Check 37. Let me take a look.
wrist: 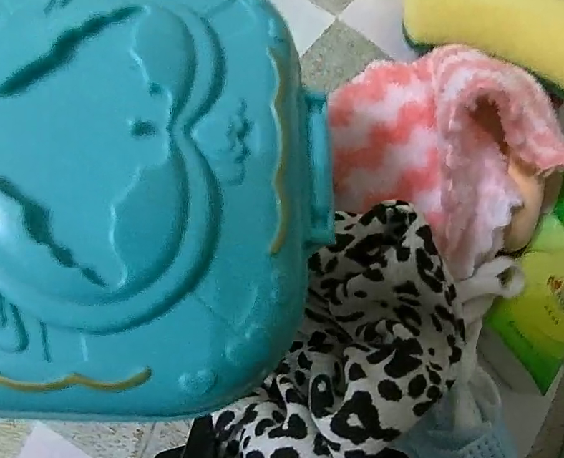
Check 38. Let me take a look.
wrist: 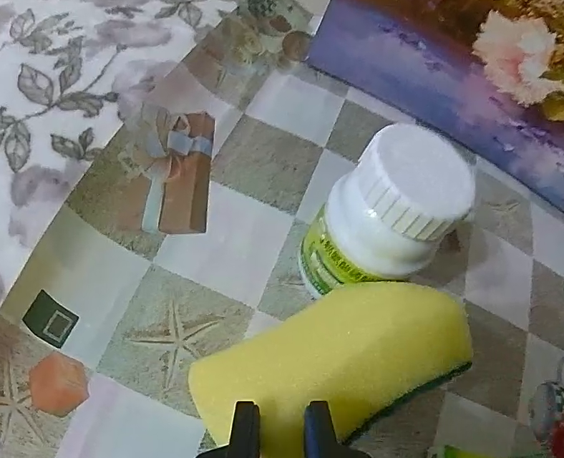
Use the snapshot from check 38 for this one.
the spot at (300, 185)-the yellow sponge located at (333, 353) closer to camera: the yellow sponge located at (333, 353)
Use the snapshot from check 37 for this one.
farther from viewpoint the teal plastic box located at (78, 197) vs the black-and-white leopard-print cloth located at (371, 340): the black-and-white leopard-print cloth
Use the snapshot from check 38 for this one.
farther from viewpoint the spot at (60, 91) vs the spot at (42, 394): the spot at (60, 91)
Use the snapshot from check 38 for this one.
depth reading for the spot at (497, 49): 29.8 cm
